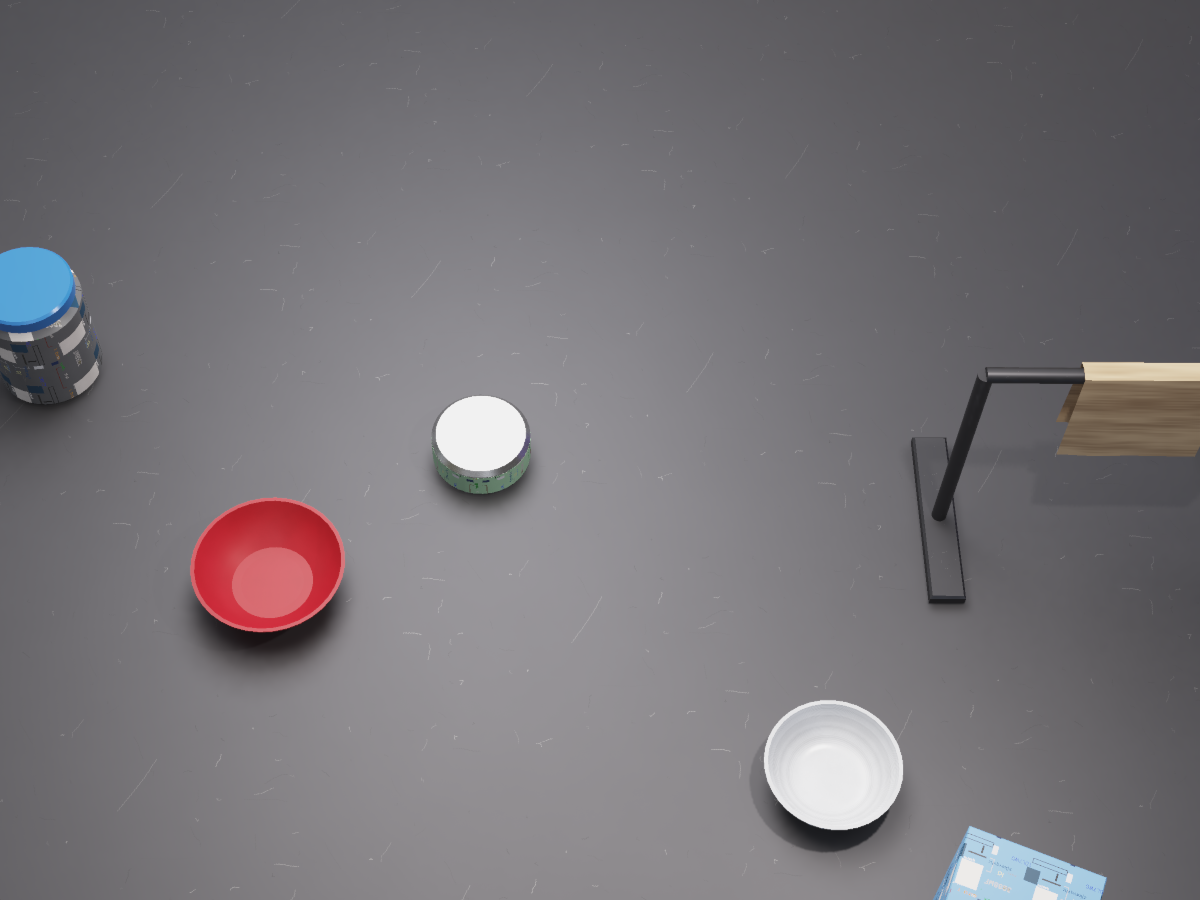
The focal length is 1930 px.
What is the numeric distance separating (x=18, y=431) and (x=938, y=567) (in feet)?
2.631

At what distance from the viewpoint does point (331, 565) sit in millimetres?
1601

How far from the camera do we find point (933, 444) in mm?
1689

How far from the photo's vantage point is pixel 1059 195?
6.103 feet

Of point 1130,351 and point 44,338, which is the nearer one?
point 44,338

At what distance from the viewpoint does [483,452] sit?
1646 mm

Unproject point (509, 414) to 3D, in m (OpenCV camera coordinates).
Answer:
(-0.078, -0.031, 1.667)

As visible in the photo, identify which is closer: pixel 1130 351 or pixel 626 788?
pixel 626 788

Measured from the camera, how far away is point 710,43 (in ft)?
6.421

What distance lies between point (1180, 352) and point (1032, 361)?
0.451 ft

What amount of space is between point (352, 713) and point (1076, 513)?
2.099 feet

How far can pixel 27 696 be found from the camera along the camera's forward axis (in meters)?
1.552

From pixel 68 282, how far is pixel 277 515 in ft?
0.865

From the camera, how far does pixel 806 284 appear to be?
1.795 metres

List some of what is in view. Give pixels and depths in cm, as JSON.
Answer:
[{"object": "jar", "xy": [45, 328], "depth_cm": 161.9}, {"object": "can", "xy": [481, 444], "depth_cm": 165.0}]

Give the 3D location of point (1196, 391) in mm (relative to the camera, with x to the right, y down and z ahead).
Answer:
(456, -45, 1479)

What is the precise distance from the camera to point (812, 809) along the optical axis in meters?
1.510

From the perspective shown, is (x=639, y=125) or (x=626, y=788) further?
(x=639, y=125)
